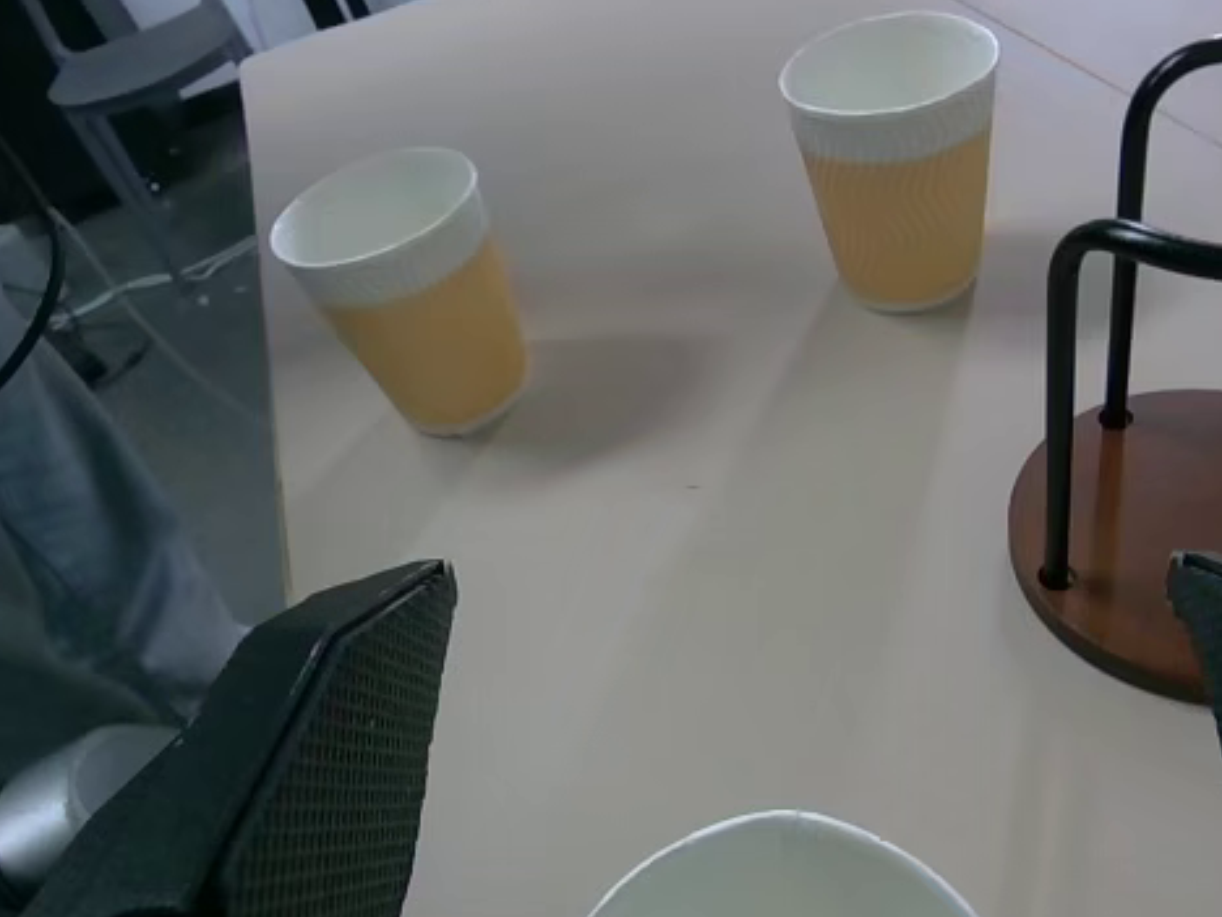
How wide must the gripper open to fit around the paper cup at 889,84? 6.1 cm.
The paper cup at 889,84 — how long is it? 10.2 cm.
